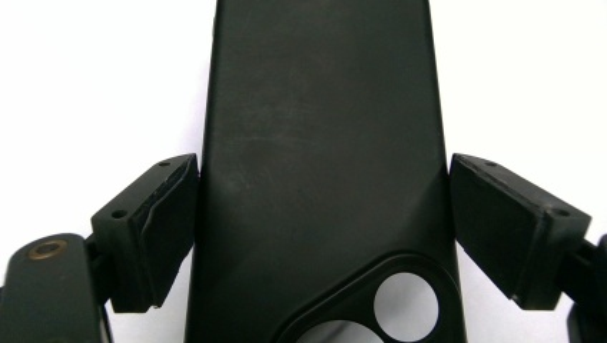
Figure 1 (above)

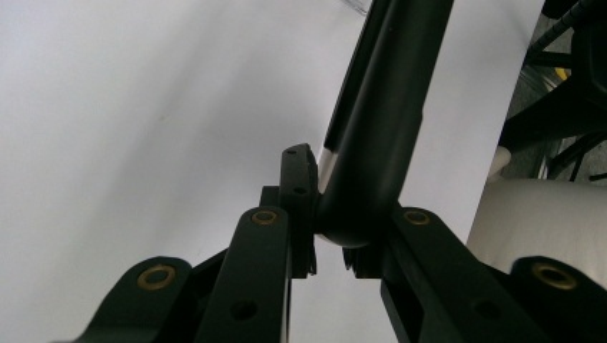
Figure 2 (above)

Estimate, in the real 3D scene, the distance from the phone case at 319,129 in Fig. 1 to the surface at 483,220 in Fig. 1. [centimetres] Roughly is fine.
They're about 5 cm apart.
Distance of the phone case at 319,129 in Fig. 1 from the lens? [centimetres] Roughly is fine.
Somewhere near 9 cm.
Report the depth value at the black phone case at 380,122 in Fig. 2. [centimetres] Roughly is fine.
Estimated at 7 cm.
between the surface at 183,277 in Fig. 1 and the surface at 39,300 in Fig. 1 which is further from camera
Probably the surface at 183,277 in Fig. 1.
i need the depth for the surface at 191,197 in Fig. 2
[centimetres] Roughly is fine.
Depth: 21 cm.
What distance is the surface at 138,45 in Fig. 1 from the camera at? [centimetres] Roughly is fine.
Its depth is about 17 cm.
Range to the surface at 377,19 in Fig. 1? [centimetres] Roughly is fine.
Around 10 cm.
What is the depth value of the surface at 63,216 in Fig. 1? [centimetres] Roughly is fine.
Close to 14 cm.
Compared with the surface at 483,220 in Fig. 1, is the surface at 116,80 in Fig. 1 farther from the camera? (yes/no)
Yes
